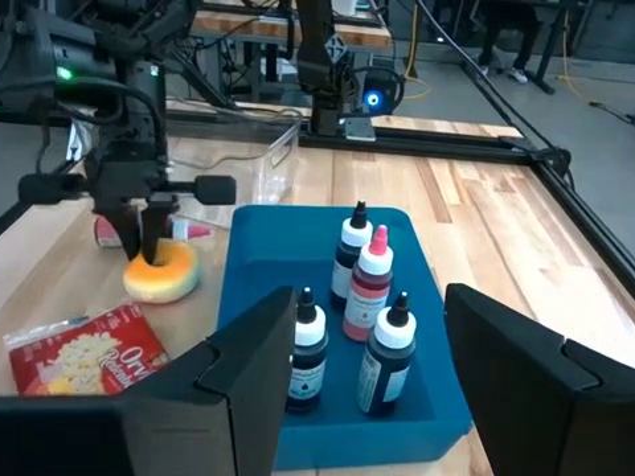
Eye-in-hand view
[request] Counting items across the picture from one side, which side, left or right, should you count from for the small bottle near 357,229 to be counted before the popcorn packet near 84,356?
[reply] right
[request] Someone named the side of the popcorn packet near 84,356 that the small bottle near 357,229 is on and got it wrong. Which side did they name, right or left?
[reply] left
